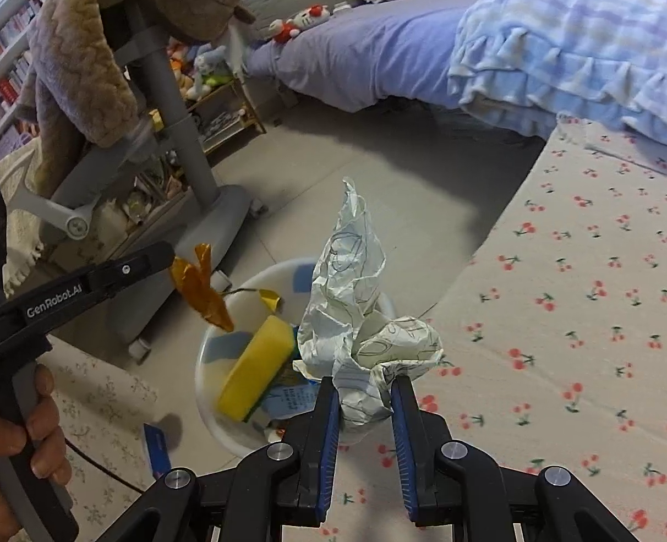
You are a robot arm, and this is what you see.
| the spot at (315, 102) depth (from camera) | 155.4 cm. |
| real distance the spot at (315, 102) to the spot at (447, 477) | 174.2 cm. |
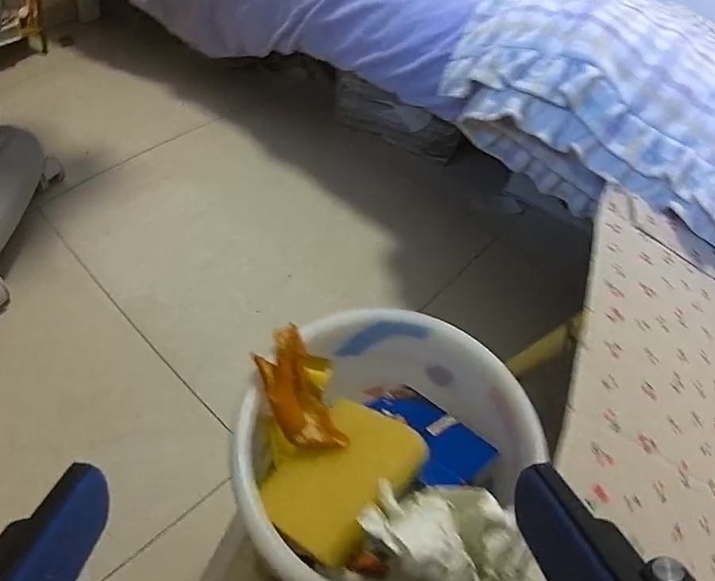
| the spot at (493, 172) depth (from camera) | 101.8 cm. |
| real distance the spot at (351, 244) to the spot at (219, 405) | 34.5 cm. |
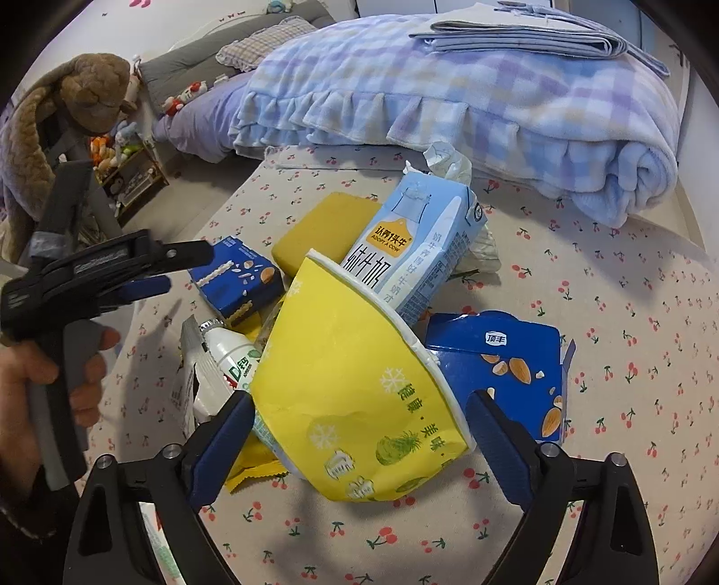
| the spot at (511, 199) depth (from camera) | 23.2 cm. |
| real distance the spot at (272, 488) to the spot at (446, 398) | 13.1 cm. |
